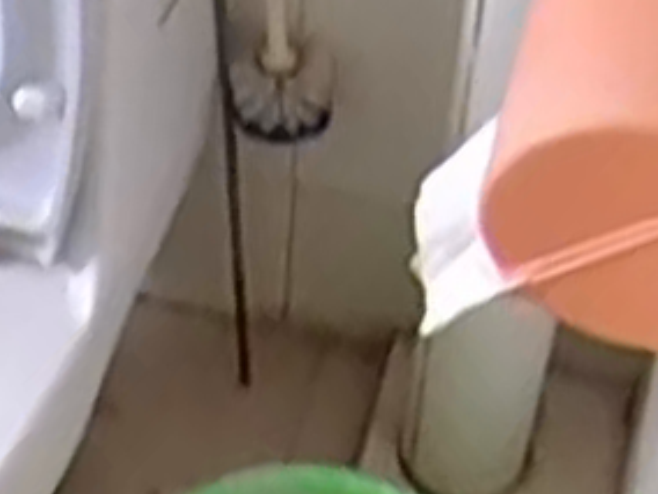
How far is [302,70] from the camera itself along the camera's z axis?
4.464ft

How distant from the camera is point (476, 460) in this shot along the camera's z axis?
1483mm

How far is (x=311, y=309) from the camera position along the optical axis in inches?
60.18

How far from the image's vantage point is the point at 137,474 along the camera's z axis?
1.664m

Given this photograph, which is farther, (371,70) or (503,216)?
(371,70)

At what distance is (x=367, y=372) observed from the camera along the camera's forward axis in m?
1.543

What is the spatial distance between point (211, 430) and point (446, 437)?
0.271 metres

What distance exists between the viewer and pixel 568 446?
4.898 ft

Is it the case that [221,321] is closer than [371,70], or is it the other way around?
[371,70]

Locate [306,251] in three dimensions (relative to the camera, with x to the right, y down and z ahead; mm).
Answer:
(-20, 4, 1488)

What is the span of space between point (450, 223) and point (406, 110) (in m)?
0.583

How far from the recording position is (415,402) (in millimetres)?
1454

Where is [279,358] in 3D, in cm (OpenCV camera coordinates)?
(-4.8, 10.6, 156.7)

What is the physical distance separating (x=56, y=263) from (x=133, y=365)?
0.483 metres

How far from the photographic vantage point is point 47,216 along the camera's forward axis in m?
1.120

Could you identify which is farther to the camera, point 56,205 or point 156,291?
point 156,291

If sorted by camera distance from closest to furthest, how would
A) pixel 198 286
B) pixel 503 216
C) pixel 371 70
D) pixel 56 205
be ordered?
pixel 503 216, pixel 56 205, pixel 371 70, pixel 198 286

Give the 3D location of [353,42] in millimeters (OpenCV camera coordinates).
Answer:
(20, -166, 1323)

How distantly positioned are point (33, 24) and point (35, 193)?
13.5cm

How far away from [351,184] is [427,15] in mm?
215

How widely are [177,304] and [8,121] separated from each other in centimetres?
51.4

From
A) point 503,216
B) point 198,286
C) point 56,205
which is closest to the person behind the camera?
point 503,216

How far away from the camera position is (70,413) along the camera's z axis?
119.2 cm
